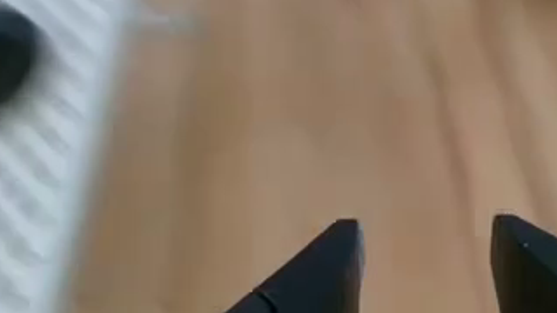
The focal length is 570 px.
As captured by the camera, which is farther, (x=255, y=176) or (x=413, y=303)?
(x=255, y=176)

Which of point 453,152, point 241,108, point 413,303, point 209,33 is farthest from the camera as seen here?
point 209,33

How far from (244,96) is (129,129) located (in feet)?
0.271

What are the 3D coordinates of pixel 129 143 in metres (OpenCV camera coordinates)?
(-0.100, -0.009, 0.409)

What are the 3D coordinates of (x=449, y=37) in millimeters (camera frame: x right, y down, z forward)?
(137, -96, 435)

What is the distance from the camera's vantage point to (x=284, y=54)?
0.438 metres

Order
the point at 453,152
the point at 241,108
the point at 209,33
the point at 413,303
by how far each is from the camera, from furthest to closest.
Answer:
the point at 209,33
the point at 241,108
the point at 453,152
the point at 413,303

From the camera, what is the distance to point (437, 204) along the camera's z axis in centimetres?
36.6

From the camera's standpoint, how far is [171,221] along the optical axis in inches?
14.84

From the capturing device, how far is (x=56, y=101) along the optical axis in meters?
0.257

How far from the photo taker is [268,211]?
1.228 ft

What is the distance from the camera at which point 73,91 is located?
0.259m

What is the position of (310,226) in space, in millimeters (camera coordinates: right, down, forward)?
(22, 45, 367)

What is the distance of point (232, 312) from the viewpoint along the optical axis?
72 millimetres

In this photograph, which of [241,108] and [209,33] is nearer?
[241,108]

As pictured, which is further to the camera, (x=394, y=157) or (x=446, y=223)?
(x=394, y=157)

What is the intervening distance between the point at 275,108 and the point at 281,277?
0.338 m

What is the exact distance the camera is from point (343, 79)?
0.422 meters

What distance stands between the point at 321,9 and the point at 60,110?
0.261 meters

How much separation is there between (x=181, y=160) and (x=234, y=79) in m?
0.076

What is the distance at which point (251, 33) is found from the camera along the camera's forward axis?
0.451 m

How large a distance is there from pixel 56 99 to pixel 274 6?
0.811 feet

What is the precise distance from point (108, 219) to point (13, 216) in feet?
0.498
